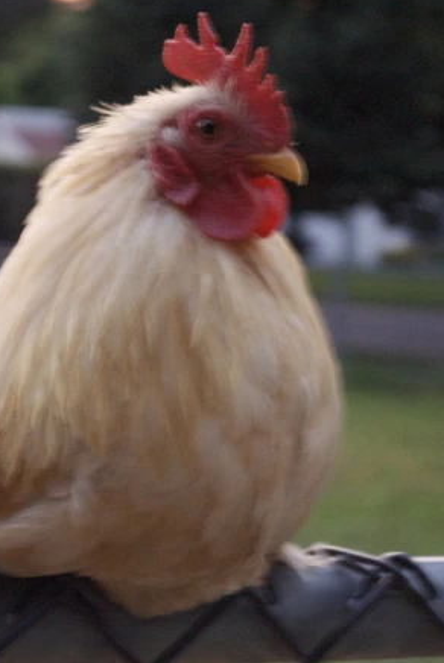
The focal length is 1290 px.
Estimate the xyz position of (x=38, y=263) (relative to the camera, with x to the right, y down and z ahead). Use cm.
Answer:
(-24, -9, 167)

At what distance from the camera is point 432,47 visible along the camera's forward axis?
47.9 feet

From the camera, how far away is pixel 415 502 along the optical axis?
8.74 m

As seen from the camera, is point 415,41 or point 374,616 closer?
point 374,616

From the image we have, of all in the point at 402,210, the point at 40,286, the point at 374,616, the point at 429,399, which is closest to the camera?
the point at 374,616

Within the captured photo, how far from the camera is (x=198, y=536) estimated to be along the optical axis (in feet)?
4.78

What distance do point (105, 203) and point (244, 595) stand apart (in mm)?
593

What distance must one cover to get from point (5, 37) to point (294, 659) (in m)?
28.2

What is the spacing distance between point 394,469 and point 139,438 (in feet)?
28.2

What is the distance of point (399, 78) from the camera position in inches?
564

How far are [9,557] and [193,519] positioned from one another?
0.21m

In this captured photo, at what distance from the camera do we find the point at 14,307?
1.64 metres

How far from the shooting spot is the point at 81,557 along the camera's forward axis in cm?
142

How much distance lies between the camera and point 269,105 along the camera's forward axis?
1817 millimetres

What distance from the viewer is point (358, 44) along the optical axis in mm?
13697

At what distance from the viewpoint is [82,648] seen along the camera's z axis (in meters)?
1.28

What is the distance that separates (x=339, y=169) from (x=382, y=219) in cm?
263

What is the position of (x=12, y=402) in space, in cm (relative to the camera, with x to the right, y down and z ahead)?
(-25, 9, 154)

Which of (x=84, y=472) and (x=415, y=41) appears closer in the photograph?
(x=84, y=472)

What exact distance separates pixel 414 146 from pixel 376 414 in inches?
149

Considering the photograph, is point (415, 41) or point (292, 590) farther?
point (415, 41)

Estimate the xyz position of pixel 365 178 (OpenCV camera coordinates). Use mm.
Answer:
(1626, -1730, 14723)

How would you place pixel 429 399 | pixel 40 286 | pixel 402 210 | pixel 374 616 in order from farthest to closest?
pixel 402 210, pixel 429 399, pixel 40 286, pixel 374 616
